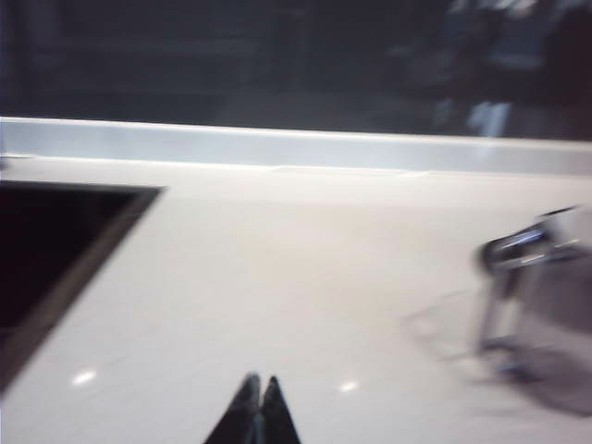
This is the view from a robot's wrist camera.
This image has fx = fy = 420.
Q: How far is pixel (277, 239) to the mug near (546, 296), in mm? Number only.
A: 252
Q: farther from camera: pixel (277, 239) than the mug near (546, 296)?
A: Yep
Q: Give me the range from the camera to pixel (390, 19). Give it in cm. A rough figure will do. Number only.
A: 59
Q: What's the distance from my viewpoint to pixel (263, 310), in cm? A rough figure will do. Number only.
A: 32
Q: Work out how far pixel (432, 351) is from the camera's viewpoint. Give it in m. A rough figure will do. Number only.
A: 0.29
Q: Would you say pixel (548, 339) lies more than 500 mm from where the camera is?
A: Nope
